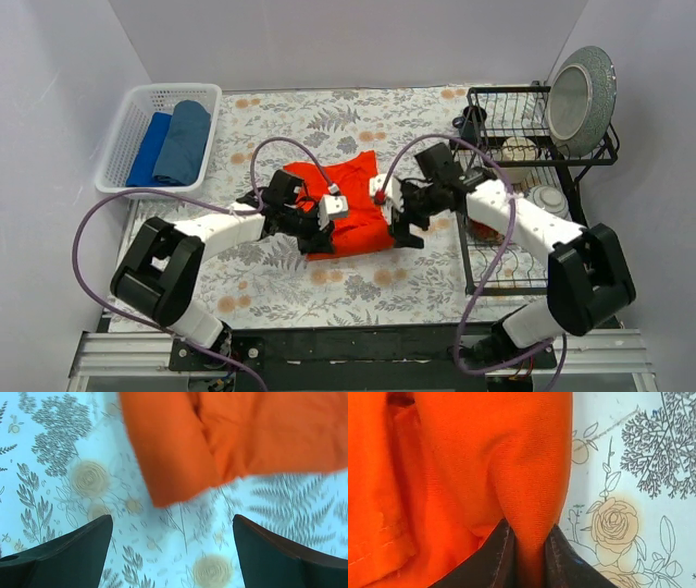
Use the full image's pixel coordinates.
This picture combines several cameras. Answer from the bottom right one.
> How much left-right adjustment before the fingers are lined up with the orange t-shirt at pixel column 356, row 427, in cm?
Probably 7.2 cm left.
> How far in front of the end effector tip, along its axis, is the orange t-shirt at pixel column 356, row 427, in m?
0.032 m in the pointing direction.
